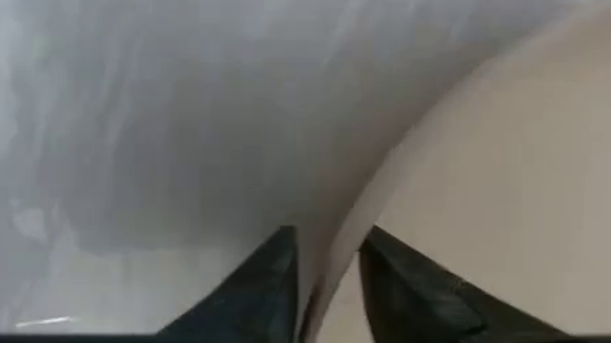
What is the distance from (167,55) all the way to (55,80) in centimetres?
2.2

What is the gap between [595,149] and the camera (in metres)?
0.142

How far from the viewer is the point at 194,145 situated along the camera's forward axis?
0.314 ft

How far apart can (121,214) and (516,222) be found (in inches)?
4.55

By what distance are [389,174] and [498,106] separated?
37 millimetres

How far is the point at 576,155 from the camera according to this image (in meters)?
0.140

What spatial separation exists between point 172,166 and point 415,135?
63 millimetres

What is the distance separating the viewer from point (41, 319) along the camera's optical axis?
0.093 m

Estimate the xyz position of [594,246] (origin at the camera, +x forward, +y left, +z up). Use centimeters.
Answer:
(15.5, -10.1, -2.6)

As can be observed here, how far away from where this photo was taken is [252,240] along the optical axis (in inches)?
4.30

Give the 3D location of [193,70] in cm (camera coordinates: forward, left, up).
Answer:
(9.1, 2.4, 2.1)

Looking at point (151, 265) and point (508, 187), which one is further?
point (508, 187)

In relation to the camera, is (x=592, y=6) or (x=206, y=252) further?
(x=592, y=6)

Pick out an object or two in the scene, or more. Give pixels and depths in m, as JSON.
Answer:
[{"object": "beige plate", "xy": [555, 171], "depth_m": 0.139}]

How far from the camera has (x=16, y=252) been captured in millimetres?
87

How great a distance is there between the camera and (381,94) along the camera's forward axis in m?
0.112

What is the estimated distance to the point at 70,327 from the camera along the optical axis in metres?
0.096
